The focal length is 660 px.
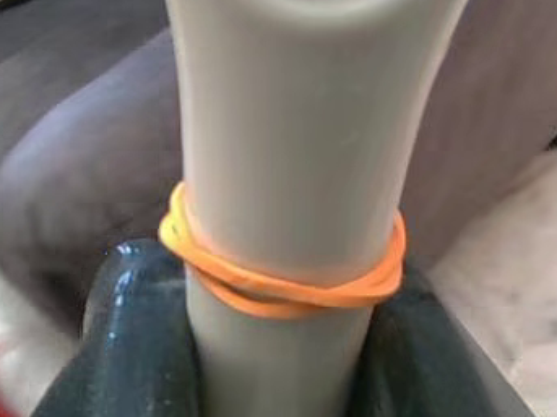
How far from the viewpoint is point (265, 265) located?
2.46 inches

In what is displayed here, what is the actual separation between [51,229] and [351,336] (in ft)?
1.614

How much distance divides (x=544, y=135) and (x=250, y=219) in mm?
1060

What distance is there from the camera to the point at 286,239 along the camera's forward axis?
6.1 centimetres

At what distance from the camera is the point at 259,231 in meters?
0.061

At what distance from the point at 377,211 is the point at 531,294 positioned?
0.976 metres

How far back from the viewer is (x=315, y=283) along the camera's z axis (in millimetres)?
64

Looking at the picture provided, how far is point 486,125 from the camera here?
0.877 metres

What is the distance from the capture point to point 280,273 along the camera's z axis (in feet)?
0.206

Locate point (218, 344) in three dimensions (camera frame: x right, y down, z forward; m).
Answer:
(-0.006, 0.015, 0.071)

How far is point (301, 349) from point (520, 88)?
0.910m

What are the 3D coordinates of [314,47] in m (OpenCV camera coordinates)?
(0.004, -0.018, 0.076)

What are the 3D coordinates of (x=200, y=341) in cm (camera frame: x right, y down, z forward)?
(-0.9, 1.5, 7.3)

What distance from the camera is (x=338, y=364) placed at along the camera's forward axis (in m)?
0.073

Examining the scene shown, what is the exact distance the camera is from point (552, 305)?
3.103ft

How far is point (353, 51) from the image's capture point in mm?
76
